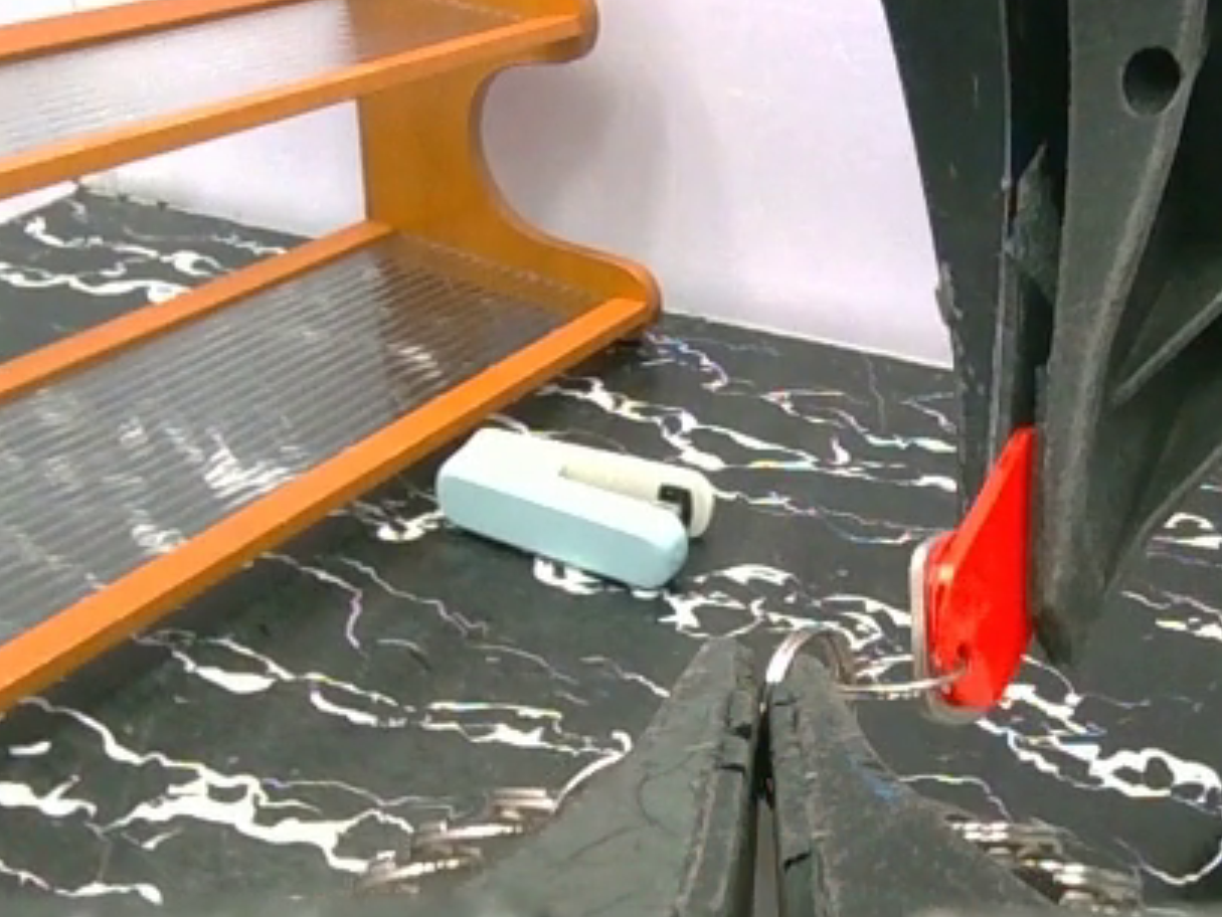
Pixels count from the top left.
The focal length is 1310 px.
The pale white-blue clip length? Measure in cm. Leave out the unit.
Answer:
10.8
